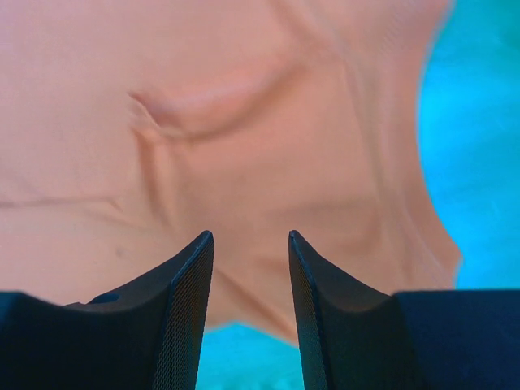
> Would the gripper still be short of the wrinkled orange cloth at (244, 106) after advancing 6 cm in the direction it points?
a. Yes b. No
a.
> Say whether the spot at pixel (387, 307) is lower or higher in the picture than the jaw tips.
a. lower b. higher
a.
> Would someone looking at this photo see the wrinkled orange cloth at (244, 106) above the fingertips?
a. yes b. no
a.
